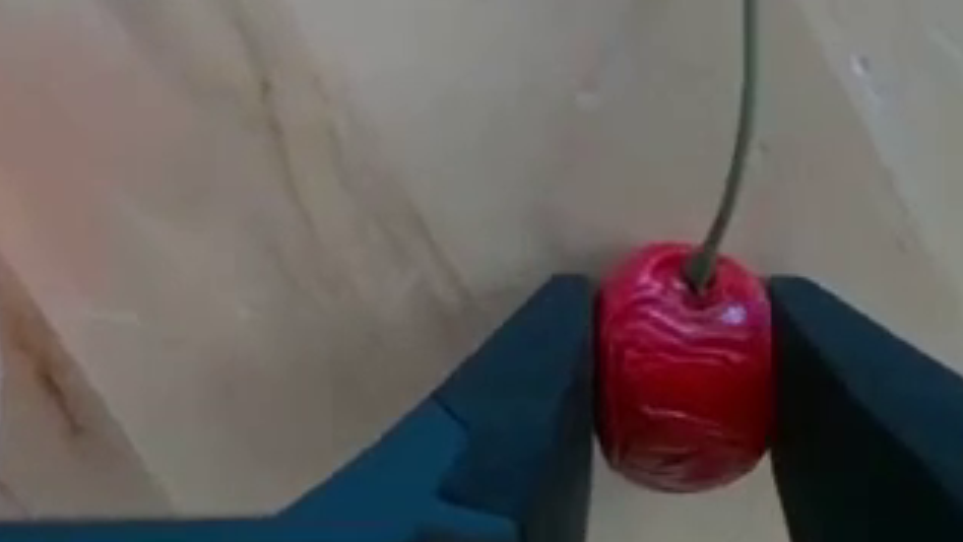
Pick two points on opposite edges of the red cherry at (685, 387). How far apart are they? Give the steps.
True span ≈ 2.4 cm
Edge pixels: (685, 245), (685, 491)
Apparent span = 491 - 245 = 246 px
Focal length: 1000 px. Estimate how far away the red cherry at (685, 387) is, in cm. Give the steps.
Distance from the camera = focal length · true span / apparent span = 1000 · 2.4 / 246 = 9.8 cm
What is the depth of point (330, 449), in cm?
11.3
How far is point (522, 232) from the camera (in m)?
0.11
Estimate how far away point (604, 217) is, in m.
0.11
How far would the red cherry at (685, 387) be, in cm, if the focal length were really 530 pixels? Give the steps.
Distance from the camera = focal length · true span / apparent span = 530 · 2.4 / 246 = 5.2 cm
